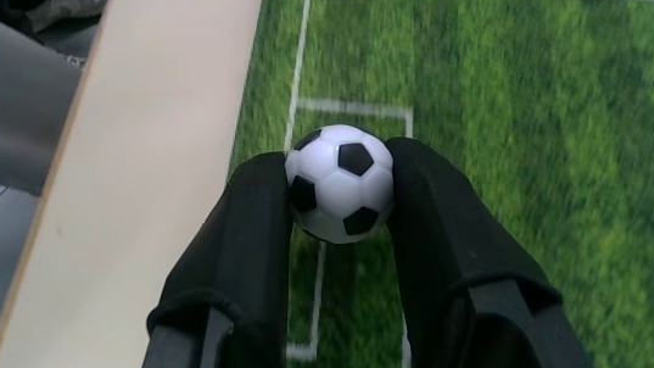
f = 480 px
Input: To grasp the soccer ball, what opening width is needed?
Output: Approximately 19 mm.
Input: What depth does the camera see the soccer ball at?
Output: It's roughly 83 mm from the lens.
